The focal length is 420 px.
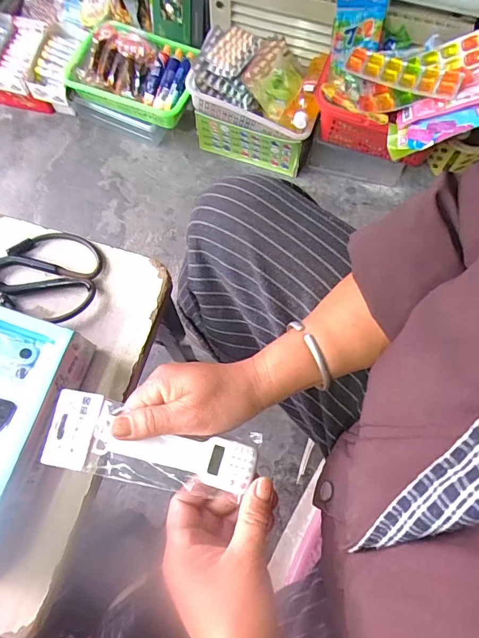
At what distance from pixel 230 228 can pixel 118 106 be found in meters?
0.674

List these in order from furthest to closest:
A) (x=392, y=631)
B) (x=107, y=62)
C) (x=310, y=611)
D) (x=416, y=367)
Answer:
(x=107, y=62), (x=310, y=611), (x=416, y=367), (x=392, y=631)

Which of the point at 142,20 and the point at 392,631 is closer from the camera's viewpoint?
the point at 392,631

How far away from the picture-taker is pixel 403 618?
149mm

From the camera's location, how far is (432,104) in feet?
2.379

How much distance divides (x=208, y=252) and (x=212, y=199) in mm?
49

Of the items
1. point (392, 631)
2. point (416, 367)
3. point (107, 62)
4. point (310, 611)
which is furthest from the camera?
point (107, 62)

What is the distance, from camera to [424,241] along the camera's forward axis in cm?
29.0

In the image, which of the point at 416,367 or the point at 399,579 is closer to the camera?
the point at 399,579

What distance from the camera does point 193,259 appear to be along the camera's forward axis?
0.414 meters

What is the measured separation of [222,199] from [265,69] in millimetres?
597

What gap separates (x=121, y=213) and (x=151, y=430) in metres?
0.724

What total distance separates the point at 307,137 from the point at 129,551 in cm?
86.0

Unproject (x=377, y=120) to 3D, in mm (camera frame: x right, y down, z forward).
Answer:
(253, -363, 761)

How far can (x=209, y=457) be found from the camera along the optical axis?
11.67 inches

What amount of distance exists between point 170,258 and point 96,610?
645 millimetres

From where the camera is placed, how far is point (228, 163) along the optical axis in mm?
967

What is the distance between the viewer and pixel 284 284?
0.374 metres

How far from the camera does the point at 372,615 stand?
0.532 ft

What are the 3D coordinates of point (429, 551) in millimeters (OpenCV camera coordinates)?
(74, 90, 161)

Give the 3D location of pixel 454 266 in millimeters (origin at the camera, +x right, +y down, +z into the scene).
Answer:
(144, -35, 278)

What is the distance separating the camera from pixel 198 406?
29.6 centimetres

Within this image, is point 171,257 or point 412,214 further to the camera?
point 171,257
